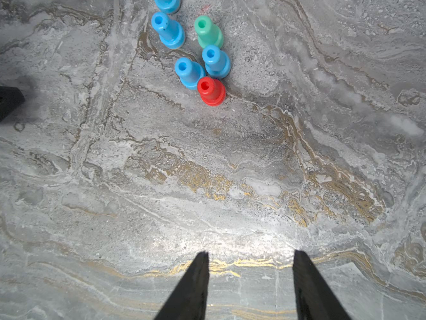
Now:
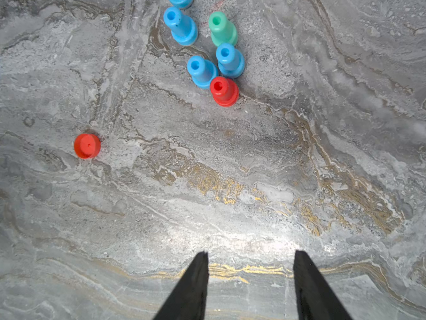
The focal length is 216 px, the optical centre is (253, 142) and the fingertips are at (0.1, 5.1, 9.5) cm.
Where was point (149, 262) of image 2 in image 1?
[142, 261]
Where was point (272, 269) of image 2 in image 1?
[262, 261]
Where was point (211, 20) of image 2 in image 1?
[197, 24]
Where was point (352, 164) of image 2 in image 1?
[335, 157]
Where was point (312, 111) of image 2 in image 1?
[295, 108]
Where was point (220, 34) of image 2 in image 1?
[205, 36]
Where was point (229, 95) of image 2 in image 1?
[216, 95]
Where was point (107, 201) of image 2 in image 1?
[99, 202]
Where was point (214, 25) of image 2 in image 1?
[200, 28]
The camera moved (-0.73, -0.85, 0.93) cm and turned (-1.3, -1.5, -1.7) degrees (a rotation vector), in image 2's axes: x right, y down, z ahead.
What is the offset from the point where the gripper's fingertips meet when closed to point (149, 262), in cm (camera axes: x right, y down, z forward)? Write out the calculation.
Same point in image 1: (142, 261)
Lens distortion: small
With the camera's turn undone = (142, 261) rotated by (1.3, 1.5, 1.7) degrees = (147, 250)
Shift in y = 250 - 262 = -12 px
Pixels from centre = 250 - 142 = 108 px
Depth = (focal length * move down - pixels from centre * move ahead) / shift = (216 * (-0.85) - 108 * 0.93) / (-12) = (-183.6 - 100.44) / (-12) = -284.04 / (-12) = 23.7 cm
Right of the camera: about -11.4 cm
Down from the camera: about 12.3 cm
Offset = (right, down, depth) - fingertips = (-11.4, 12.3, 23.7) - (0.1, 5.1, 9.5) = (-11.5, 7.2, 14.2) cm
Between the fingers? no
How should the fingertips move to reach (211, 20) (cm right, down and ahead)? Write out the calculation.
Same point in image 1: (197, 24)
Lens distortion: small
With the camera's turn undone = (197, 24) rotated by (1.3, 1.5, 1.7) degrees = (206, 17)
Shift in x = 206 - 211 = -5 px, too small to triangulate
Estimated depth: about 19.1 cm
Right of the camera: about -3.7 cm
Down from the camera: about -10.0 cm
Offset = (right, down, depth) - fingertips = (-3.7, -10.0, 19.1) - (0.1, 5.1, 9.5) = (-3.8, -15.1, 9.6) cm
Between the fingers? no
